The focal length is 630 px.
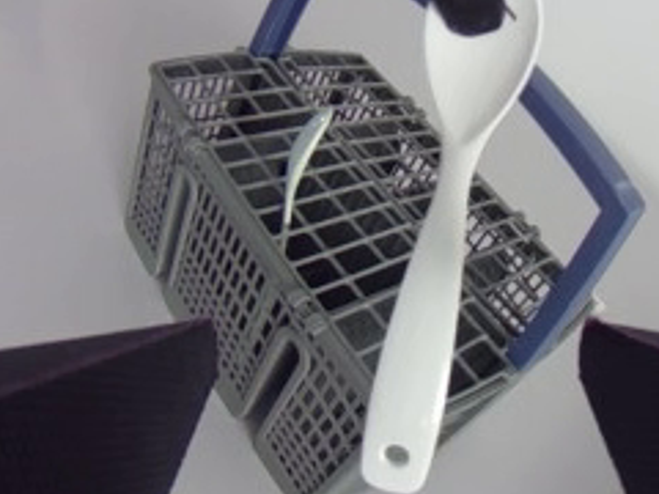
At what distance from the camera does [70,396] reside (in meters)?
0.07

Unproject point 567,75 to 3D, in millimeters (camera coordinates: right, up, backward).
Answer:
(310, 223, -755)

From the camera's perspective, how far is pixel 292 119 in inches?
12.51

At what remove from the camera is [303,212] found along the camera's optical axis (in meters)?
0.28

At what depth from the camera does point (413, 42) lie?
2.380 ft

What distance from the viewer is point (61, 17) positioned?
500 mm

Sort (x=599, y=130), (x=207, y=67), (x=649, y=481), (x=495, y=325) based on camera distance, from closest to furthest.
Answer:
(x=649, y=481) < (x=495, y=325) < (x=207, y=67) < (x=599, y=130)

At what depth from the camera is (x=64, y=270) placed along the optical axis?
13.52 inches

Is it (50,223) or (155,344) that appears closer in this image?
(155,344)

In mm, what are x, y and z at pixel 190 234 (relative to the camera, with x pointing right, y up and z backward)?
(-69, 5, -305)

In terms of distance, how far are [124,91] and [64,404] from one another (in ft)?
1.45

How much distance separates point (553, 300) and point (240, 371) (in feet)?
0.51

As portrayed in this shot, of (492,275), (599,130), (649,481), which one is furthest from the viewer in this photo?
(599,130)

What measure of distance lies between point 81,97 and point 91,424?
427 mm

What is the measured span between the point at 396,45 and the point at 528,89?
0.52 meters

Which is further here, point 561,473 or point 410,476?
point 561,473

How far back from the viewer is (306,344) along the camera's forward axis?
0.806 ft

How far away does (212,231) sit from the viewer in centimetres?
28.6

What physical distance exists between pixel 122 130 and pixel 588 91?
58.2cm

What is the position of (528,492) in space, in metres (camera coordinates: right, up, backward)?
(0.117, -0.154, -0.350)

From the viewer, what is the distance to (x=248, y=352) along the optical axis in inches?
11.38

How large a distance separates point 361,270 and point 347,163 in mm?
60

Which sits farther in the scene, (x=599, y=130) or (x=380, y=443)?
(x=599, y=130)
